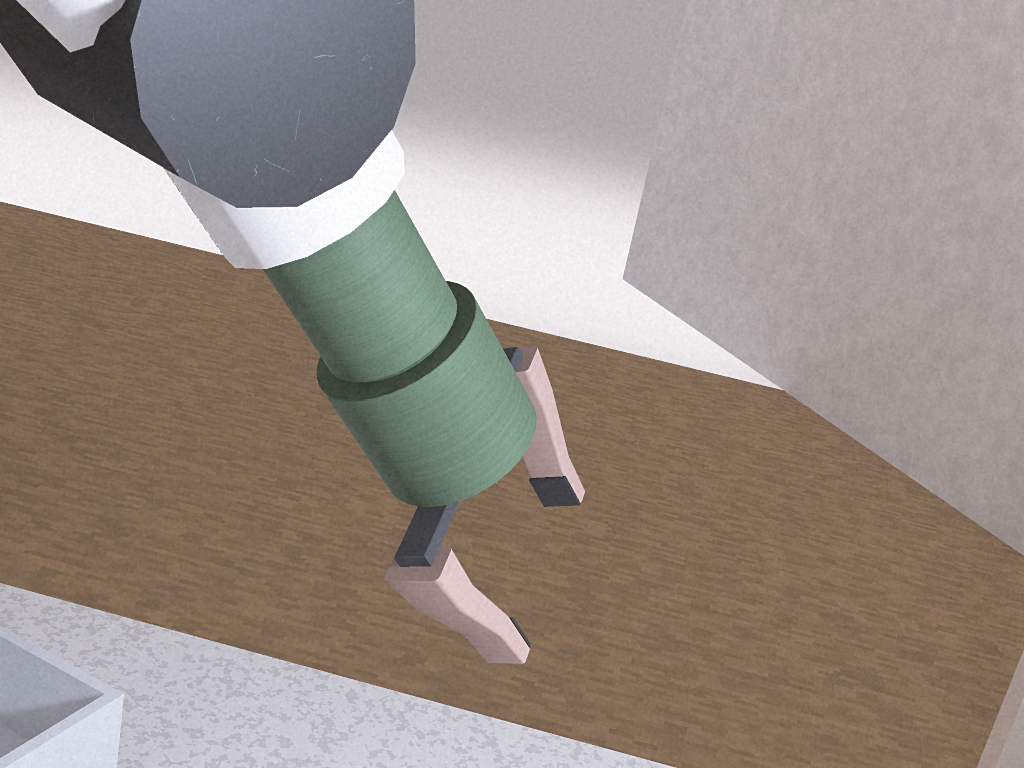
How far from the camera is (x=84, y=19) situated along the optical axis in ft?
1.048

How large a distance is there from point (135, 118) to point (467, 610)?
0.219 meters

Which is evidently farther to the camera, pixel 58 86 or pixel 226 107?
pixel 58 86

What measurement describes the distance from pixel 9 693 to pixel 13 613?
0.509ft

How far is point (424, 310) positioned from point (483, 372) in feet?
0.110

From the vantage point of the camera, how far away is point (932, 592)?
3.529 meters

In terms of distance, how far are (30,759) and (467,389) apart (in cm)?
48.7

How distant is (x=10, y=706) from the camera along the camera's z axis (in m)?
0.869

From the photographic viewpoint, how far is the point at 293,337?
4.454 metres

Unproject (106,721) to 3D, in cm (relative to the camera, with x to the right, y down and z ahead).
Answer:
(-27.0, 22.5, 81.7)

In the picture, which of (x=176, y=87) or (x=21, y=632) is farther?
(x=21, y=632)

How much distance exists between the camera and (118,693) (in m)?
0.823

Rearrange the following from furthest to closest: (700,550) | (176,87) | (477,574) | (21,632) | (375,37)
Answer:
(700,550), (477,574), (21,632), (375,37), (176,87)

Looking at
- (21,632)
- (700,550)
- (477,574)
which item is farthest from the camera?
(700,550)

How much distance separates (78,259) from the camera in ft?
15.739

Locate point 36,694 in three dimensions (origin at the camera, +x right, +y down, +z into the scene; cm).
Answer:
(-33.1, 21.6, 85.3)

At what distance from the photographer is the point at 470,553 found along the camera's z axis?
3.215 metres

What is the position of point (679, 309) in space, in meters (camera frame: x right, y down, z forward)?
(0.775, -0.345, 5.668)

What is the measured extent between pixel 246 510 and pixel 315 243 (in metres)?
2.907

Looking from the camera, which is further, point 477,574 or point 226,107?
point 477,574

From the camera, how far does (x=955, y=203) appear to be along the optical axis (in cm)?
418.3

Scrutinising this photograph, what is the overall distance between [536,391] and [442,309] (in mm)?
99

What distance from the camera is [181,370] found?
3.973 m
